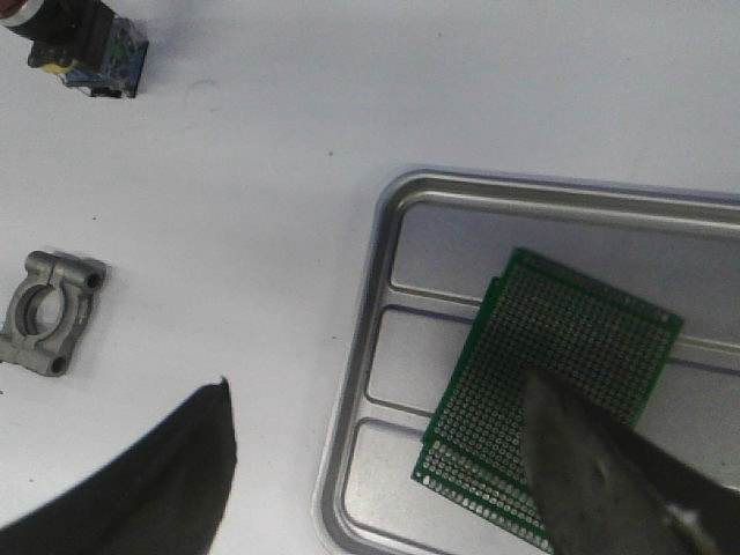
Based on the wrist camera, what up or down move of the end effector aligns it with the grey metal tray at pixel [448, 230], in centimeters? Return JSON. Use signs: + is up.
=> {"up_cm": 0.3}
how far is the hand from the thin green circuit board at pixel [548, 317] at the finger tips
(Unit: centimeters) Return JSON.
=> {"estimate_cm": 11.3}
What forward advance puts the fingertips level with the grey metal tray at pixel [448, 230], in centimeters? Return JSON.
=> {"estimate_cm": 12.1}
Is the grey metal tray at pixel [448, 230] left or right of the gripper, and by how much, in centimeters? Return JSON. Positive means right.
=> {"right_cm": 2.9}
